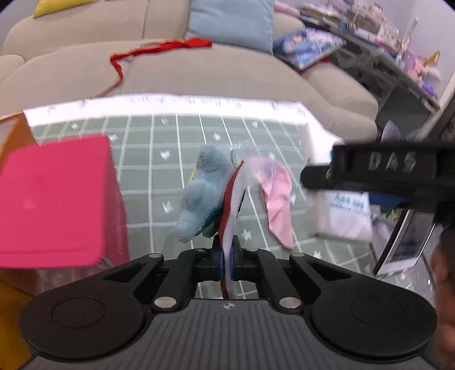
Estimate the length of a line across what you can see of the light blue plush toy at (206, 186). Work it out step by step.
Real size ≈ 5.4 cm
Endpoints: (183, 242), (221, 151)
Size in pixels = √((221 - 183)² + (242 - 151)²) = 99 px
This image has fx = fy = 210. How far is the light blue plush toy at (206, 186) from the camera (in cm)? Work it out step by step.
Depth = focal length × real size / size in pixels = 210 × 5.4 / 99 = 11.5 cm
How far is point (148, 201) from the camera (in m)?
0.259
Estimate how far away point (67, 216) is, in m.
0.105
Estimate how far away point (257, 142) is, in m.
0.390
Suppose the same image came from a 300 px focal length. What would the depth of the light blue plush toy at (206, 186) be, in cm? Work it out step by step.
Depth = focal length × real size / size in pixels = 300 × 5.4 / 99 = 16.4 cm
